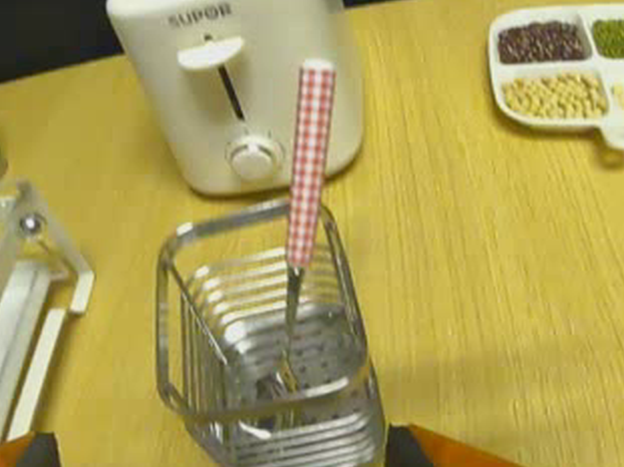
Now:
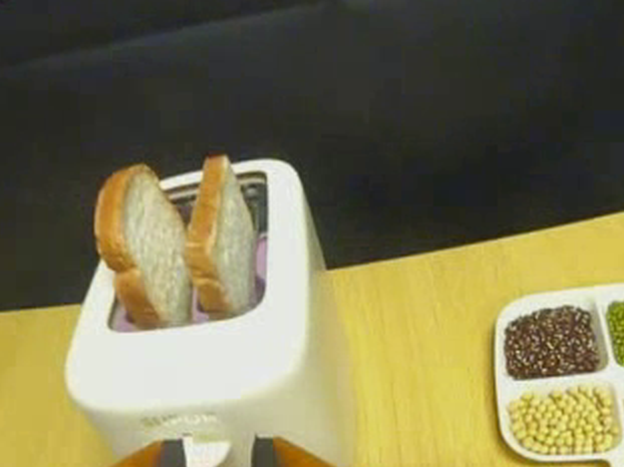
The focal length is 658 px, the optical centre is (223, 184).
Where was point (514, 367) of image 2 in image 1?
[506, 58]
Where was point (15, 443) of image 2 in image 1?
[57, 159]
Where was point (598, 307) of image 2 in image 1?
[584, 22]
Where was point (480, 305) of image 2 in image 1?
[479, 30]
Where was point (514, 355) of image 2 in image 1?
[506, 51]
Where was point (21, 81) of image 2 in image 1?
out of view
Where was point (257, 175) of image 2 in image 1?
out of view
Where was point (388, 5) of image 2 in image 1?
out of view
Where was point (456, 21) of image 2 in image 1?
out of view
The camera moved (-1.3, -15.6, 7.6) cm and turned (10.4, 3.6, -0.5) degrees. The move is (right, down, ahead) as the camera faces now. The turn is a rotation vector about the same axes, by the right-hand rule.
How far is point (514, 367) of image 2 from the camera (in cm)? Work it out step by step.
Match in image 1: (506, 58)
Lens distortion: too large to triangulate
Depth ≈ 38.2 cm
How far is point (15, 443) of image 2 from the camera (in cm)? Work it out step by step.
Match in image 1: (57, 159)
Lens distortion: too large to triangulate
Depth ≈ 45.3 cm
